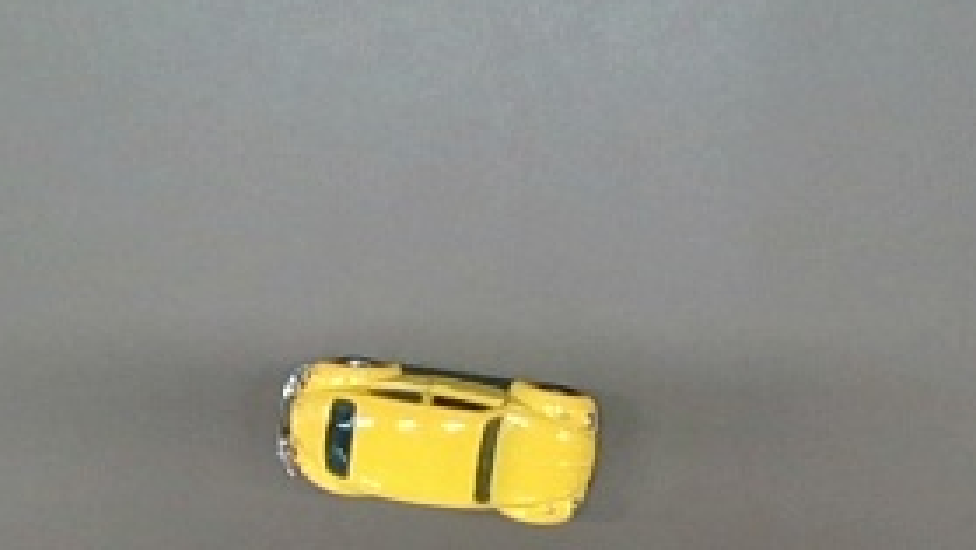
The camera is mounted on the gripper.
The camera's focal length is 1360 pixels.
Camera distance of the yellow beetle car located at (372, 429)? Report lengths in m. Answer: The distance from the camera to the yellow beetle car located at (372, 429) is 0.446 m.
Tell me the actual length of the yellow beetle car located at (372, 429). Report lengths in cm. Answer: Lengthwise, the yellow beetle car located at (372, 429) comes in at around 10.5 cm.
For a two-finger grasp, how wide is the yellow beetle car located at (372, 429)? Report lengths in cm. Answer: The yellow beetle car located at (372, 429) is roughly 4.6 cm across.
